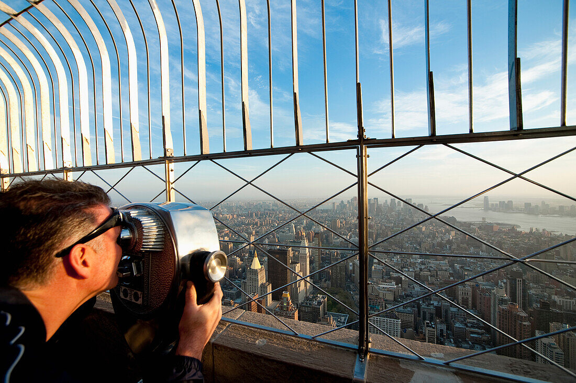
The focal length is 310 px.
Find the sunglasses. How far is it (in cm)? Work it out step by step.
Position in the image: (98, 231)
Endpoints: (56, 257), (125, 213)
Size in the image = sqrt((125 - 56)^2 + (257 - 213)^2) = 82 px
Real size ≈ 13.0 cm
Distance = focal length * real size / size in the image = 310 * 13.0 / 82 = 49.1 cm
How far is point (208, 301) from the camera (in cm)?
54.8
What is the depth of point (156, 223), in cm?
52.3
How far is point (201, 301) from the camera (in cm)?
53.9
